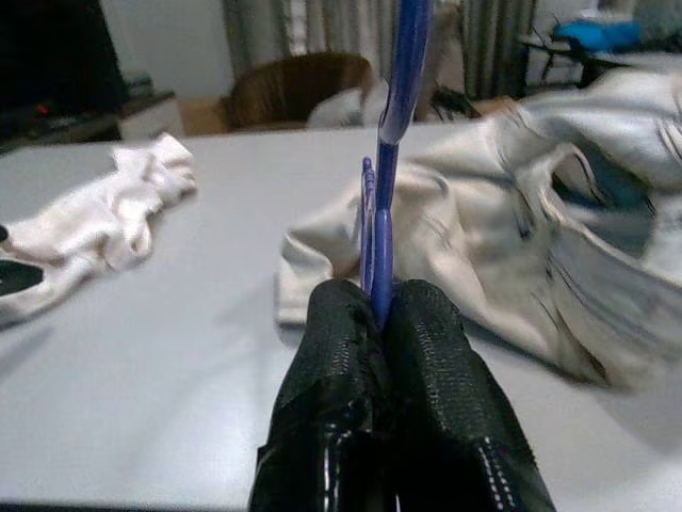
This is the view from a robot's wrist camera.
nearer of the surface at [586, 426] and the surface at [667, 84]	the surface at [586, 426]
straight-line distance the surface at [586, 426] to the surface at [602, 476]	0.026 m
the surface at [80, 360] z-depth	0.291 m
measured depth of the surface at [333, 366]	0.062 m
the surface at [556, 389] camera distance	0.233 m
